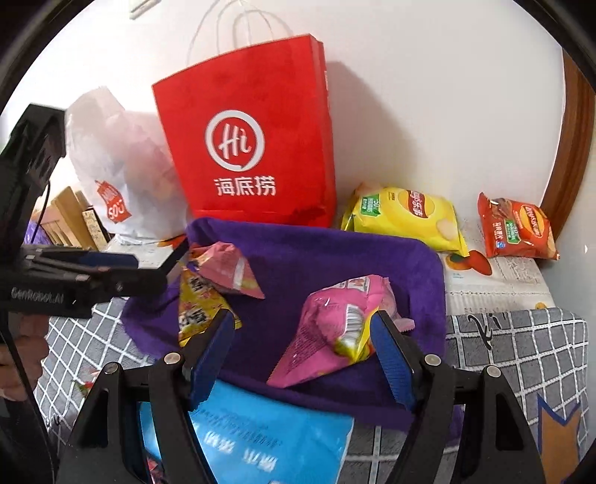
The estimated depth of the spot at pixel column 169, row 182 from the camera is 33.5 centimeters.
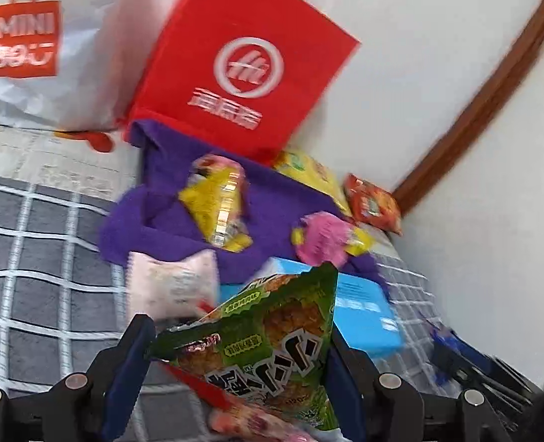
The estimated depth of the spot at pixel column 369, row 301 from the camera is 29.4 centimeters.
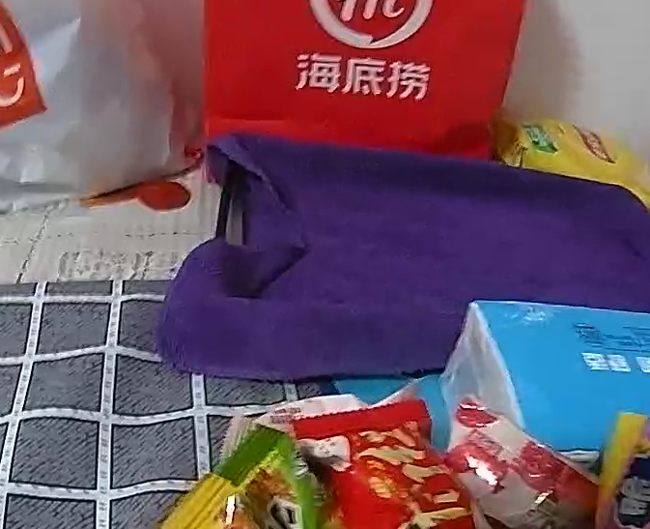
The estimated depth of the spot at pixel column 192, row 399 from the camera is 25.9 centimeters.
